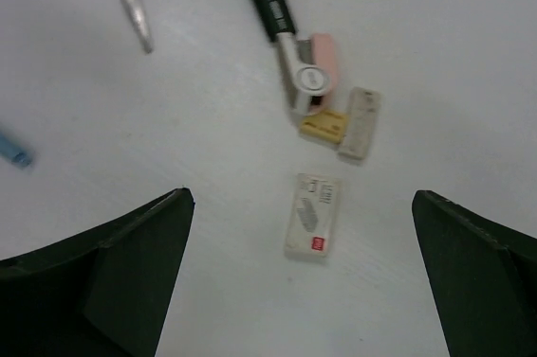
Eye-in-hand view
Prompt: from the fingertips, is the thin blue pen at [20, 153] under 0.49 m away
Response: Yep

